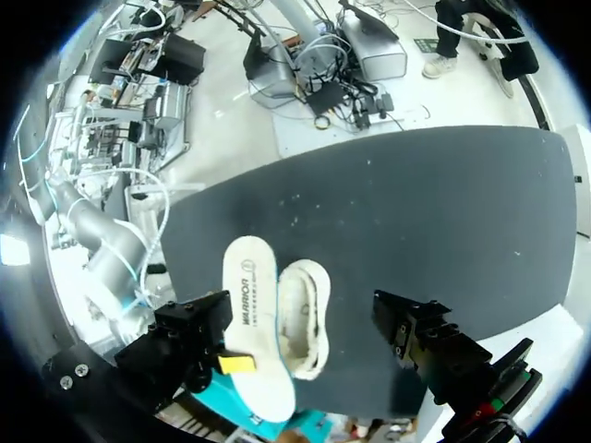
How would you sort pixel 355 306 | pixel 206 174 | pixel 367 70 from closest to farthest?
pixel 355 306
pixel 367 70
pixel 206 174

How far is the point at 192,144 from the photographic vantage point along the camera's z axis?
1.444 meters

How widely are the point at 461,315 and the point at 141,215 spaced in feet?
10.626

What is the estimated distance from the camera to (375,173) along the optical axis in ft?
0.846

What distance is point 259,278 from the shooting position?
7.24 inches

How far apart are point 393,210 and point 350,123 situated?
0.762 meters

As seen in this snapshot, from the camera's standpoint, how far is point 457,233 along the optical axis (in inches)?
8.64

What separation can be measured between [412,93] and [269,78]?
2.315 feet

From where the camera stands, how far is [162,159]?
156.8 centimetres

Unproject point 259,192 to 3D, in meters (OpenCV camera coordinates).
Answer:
(-0.079, -0.065, 0.340)

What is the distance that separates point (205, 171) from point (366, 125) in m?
1.264

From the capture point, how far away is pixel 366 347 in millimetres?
306

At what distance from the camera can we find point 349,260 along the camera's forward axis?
295 mm

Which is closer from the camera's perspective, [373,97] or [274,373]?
[274,373]

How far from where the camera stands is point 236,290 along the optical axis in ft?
0.626

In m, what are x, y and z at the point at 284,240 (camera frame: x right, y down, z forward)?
(-0.033, 0.021, 0.336)

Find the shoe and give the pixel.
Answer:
(305, 318)

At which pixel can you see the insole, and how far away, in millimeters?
[251,315], 183 millimeters

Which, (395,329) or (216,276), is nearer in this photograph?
(395,329)
